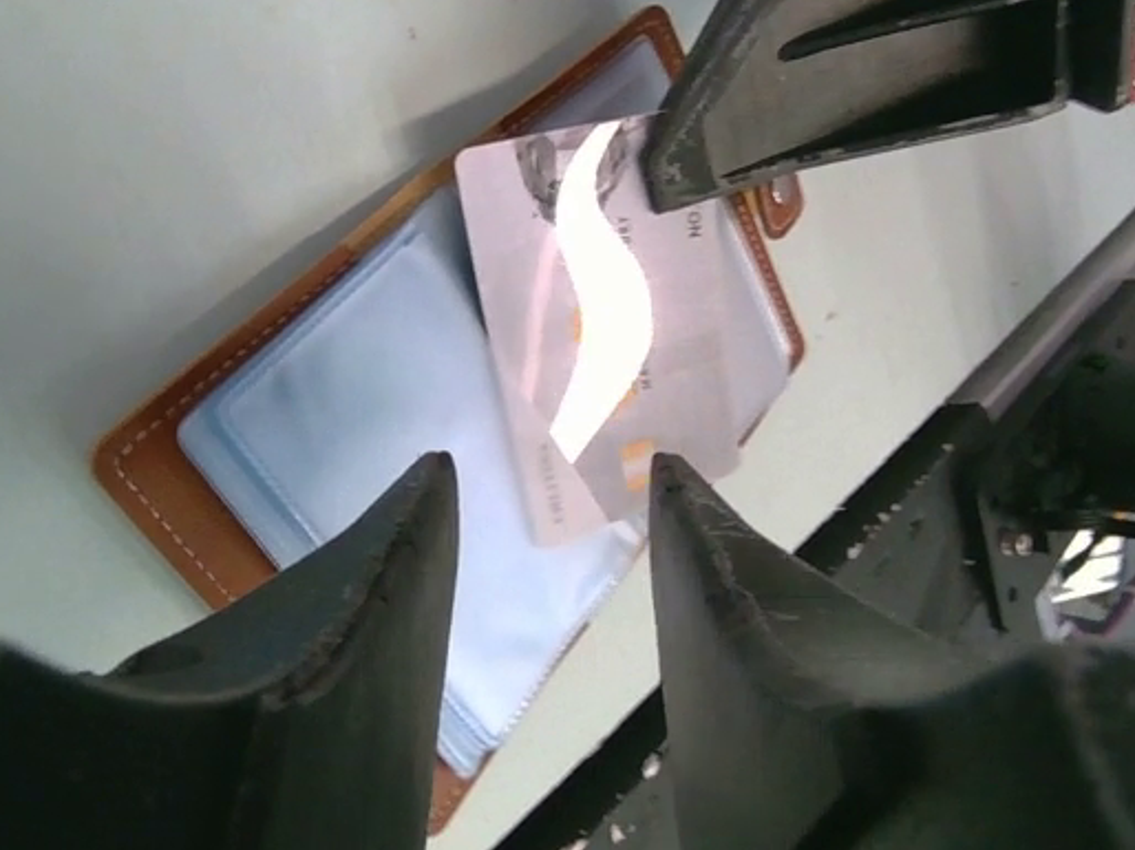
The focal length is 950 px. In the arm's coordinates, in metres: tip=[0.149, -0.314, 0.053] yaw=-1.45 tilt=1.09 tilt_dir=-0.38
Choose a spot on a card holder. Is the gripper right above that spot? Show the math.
Card holder: pixel (149, 475)
Going straight down, the gripper lands at: (388, 457)
Gap right in the image: about -0.047 m
Gap up in the image: about 0.001 m
Image right, in the arm's axes = (cos(yaw), sin(yaw)) = (cos(-1.45), sin(-1.45)) = (0.121, -0.993)
Image up, in the arm's axes = (-sin(yaw), cos(yaw)) = (0.993, 0.121)
Move = gap right * image right + gap up * image up = -0.047 * (0.121, -0.993) + 0.001 * (0.993, 0.121) = (-0.005, 0.047) m
Goal = tip + move = (0.149, -0.314) + (-0.005, 0.047) = (0.144, -0.267) m
Distance to move = sqrt((-0.005)^2 + 0.047^2) = 0.047 m
Lined up (within 0.02 m)? 0.047 >= 0.02, so no
